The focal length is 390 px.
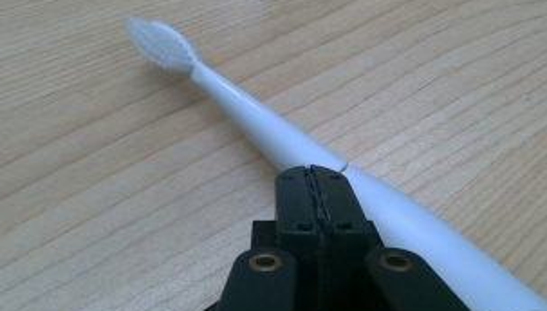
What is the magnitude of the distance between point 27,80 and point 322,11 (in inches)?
4.38

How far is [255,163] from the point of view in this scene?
0.127m

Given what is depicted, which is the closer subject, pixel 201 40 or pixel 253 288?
pixel 253 288

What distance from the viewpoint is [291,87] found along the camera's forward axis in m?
0.142

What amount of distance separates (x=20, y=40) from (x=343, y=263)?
5.53 inches

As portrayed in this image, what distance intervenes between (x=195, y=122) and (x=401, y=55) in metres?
0.082

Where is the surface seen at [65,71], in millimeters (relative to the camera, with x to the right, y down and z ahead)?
(-73, -29, 138)

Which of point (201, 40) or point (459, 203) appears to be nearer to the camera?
point (459, 203)

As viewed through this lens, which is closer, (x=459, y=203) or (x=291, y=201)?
(x=291, y=201)

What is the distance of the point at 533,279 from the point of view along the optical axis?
4.58 inches

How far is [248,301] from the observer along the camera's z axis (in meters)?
0.060

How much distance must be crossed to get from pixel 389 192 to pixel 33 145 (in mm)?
110

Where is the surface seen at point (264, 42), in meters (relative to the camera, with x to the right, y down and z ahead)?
(-0.003, -0.042, 0.150)

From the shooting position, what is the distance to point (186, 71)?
0.451 ft

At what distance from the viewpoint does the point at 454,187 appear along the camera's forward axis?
0.128 meters

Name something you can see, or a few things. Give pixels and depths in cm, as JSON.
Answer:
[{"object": "toothbrush", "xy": [282, 141], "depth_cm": 10.2}]

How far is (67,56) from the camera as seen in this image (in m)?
0.141

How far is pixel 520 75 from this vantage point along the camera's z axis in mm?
152
